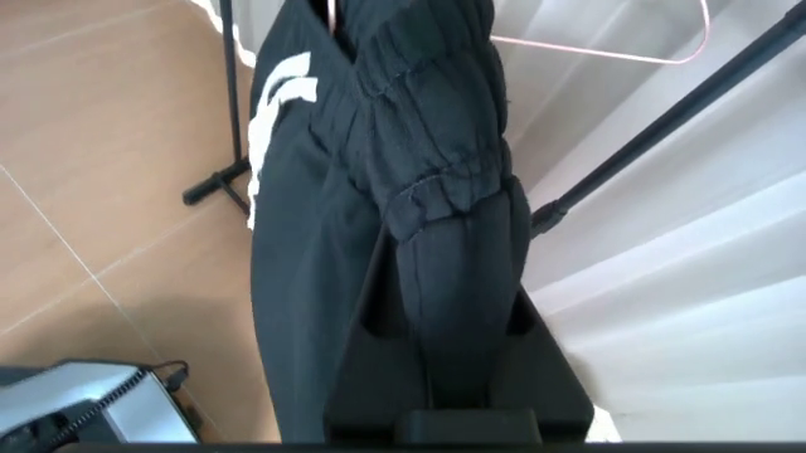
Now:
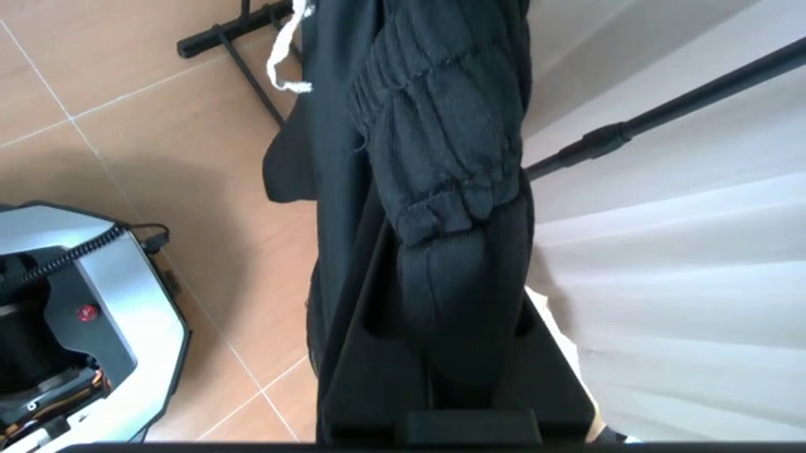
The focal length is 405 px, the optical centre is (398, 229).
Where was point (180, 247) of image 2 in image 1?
[200, 380]
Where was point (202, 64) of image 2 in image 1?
[206, 208]
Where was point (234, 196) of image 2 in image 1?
[246, 321]
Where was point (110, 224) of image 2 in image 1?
[133, 369]
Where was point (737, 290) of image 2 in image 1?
[727, 320]
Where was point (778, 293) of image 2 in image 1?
[763, 317]
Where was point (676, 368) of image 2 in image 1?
[708, 412]
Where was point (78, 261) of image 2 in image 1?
[106, 410]
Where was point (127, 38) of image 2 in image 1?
[140, 199]
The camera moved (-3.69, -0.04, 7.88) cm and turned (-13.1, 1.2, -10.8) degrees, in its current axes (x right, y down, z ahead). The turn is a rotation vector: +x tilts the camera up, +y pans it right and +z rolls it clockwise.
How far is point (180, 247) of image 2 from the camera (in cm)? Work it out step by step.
Same point in image 1: (200, 380)
Lens distortion: small
Corrected for the turn = (200, 380) rotated by (13.1, -1.2, 10.8) degrees = (183, 245)
Parallax in x = 183 − 180 = 3 px, too small to triangulate
Depth ≈ 104.9 cm
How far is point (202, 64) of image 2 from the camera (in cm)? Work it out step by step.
Same point in image 1: (206, 208)
Lens distortion: small
Corrected for the turn = (206, 208) rotated by (13.1, -1.2, 10.8) degrees = (202, 73)
Parallax in y = 73 − 64 = 9 px, too small to triangulate
Depth ≈ 113.2 cm
